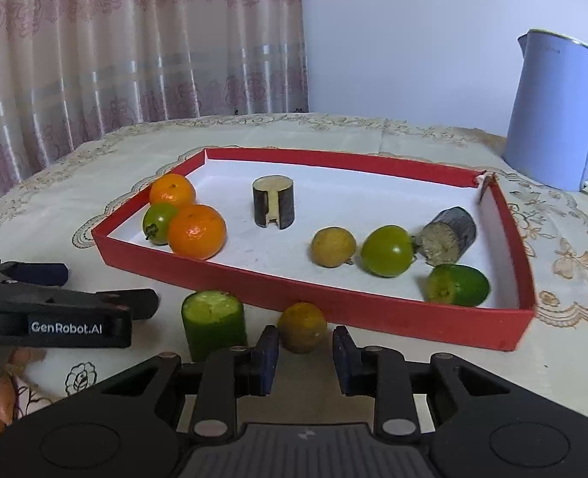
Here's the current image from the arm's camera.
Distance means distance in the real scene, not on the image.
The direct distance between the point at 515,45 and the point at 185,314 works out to 113 cm.
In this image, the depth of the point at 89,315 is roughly 12 cm.
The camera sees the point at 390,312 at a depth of 16 cm.
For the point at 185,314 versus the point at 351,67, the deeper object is the point at 351,67.
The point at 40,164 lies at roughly 67 cm from the camera.
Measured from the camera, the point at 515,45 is 70 cm away.
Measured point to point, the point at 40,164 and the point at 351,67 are 112 cm apart.
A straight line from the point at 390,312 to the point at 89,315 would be 14 cm long.
